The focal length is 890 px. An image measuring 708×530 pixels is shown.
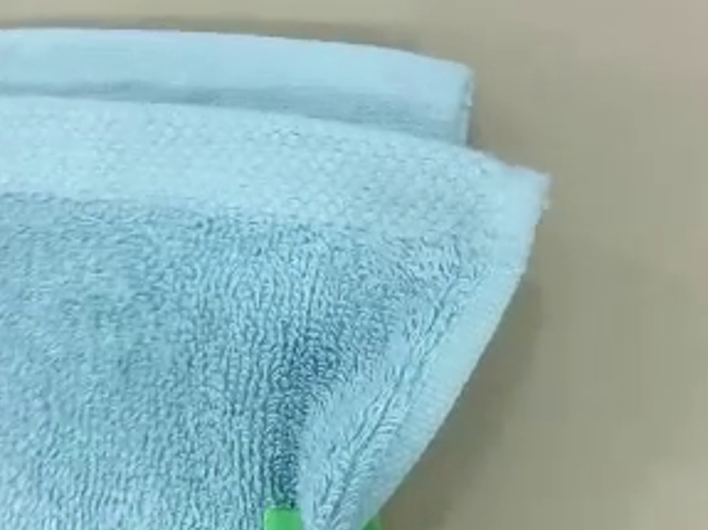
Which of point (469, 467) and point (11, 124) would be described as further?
point (469, 467)

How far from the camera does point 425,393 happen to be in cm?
14.2

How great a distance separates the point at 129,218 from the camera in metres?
0.150

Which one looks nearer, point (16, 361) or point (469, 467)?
point (16, 361)

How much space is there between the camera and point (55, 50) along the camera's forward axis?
0.161 m

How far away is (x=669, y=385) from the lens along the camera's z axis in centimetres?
17.3

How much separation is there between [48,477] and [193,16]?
0.091 metres

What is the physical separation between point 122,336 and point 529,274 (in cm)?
7.7

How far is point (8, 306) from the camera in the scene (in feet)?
0.504

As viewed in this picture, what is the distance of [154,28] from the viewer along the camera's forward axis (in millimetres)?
164

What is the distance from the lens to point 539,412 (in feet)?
0.571

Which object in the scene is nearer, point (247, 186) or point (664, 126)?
point (247, 186)

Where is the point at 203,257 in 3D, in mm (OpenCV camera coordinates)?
(-25, -1, 149)

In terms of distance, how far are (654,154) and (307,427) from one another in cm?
8.5

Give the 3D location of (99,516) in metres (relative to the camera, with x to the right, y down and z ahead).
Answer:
(-0.047, 0.046, 0.155)

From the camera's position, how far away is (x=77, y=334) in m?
0.153

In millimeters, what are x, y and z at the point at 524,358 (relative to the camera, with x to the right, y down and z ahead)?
(33, 18, 173)

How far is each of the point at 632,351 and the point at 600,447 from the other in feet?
0.068

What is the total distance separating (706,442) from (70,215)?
0.134 meters

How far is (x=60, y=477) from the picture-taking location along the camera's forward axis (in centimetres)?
15.6
